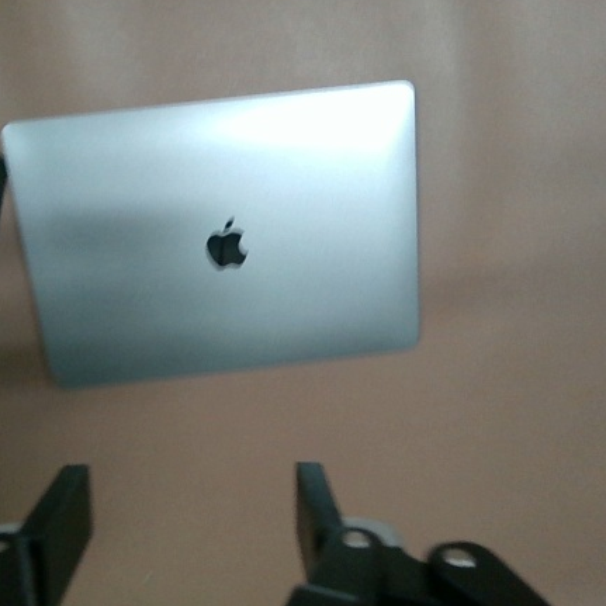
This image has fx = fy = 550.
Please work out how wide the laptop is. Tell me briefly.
The breadth of the laptop is about 21.0 cm.
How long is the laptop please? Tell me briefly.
The estimate for the length of the laptop is 30.4 cm.
